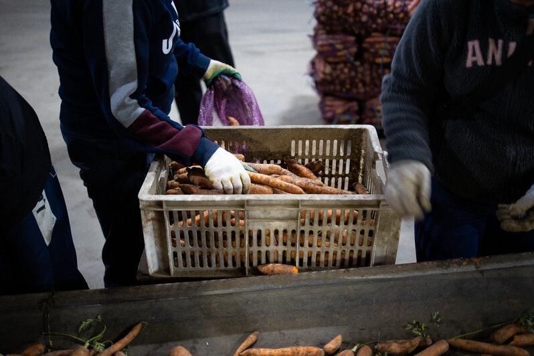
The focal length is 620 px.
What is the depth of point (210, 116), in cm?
188.9
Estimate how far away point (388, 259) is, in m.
1.415
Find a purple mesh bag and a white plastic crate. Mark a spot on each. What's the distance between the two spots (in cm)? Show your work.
Purple mesh bag: pixel (229, 104), depth ≈ 191.6 cm
White plastic crate: pixel (275, 213), depth ≈ 134.1 cm
Offset across the image ≈ 33.2 cm
Depth offset = 191.6 − 134.1 = 57.5 cm
Total distance = √(offset across the image² + depth offset²) = √(33.2² + 57.5²) = 66.4 cm
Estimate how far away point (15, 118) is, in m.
1.342
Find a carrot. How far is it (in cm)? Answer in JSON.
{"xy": [285, 351], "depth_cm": 139.5}
